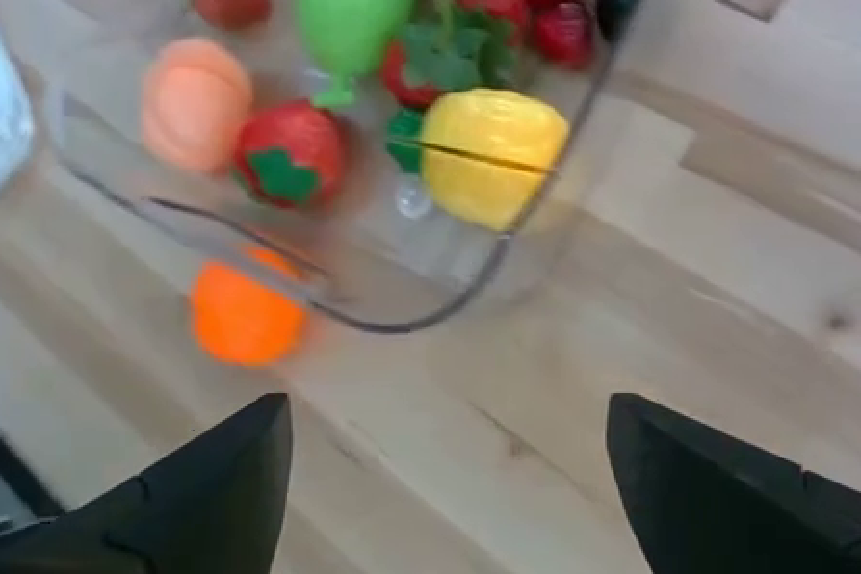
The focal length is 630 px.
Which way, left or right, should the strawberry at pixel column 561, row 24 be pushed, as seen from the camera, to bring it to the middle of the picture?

left

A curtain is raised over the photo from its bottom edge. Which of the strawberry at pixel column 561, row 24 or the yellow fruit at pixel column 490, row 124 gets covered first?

the yellow fruit

